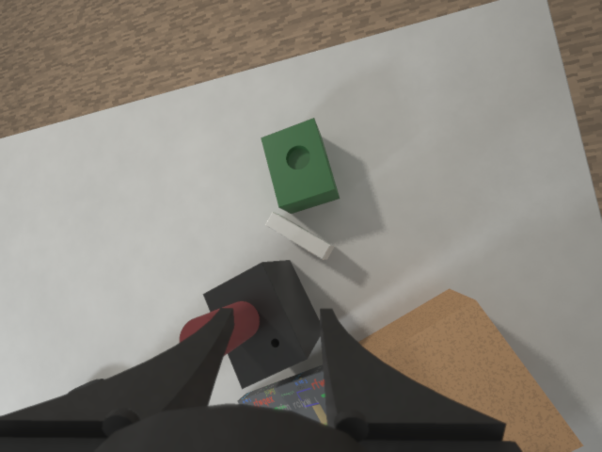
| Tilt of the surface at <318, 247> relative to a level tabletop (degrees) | 0 |
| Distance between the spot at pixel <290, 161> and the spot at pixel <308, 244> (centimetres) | 7 |
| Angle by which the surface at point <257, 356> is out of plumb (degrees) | 90 |
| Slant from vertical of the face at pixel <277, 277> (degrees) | 0 |
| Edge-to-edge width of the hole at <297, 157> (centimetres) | 2 |
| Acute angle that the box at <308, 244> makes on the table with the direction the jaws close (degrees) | 30 |
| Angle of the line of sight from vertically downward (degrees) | 14 |
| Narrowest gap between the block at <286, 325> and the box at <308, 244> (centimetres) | 2 |
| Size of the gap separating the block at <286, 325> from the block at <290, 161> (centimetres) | 4 |
